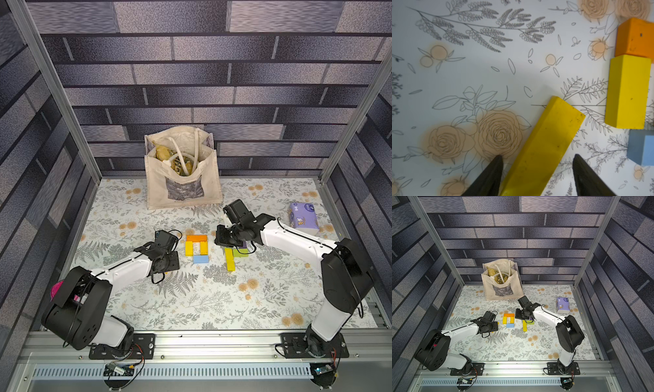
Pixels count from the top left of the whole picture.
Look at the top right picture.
Query: How far must the end effector travel sideways and vertically to aim directly at the long yellow block near <547, 141>?
Result: 0.4 inches to the right and 0.7 inches up.
